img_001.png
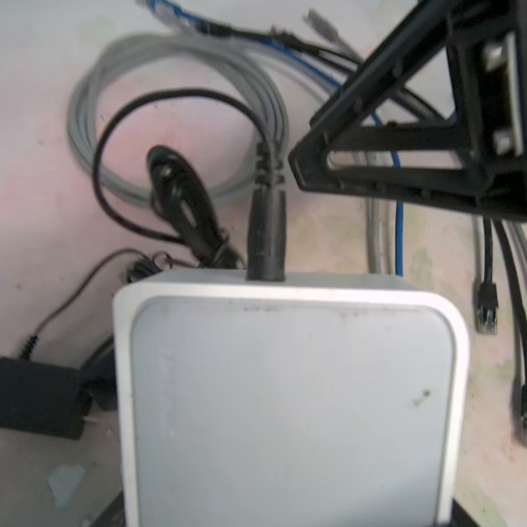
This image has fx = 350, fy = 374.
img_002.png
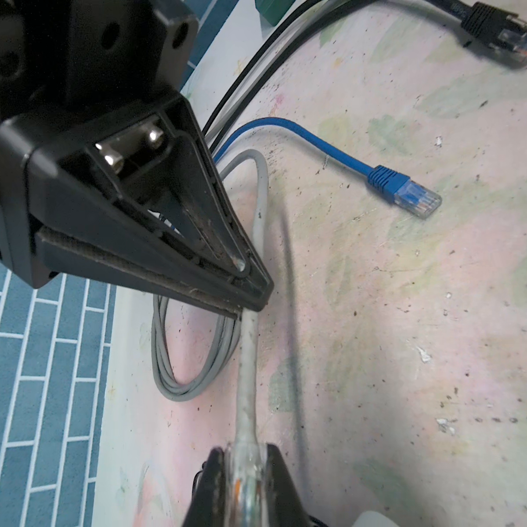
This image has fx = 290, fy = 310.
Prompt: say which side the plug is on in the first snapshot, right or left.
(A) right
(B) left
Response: A

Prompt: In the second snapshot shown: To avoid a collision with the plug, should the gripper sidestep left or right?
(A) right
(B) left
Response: B

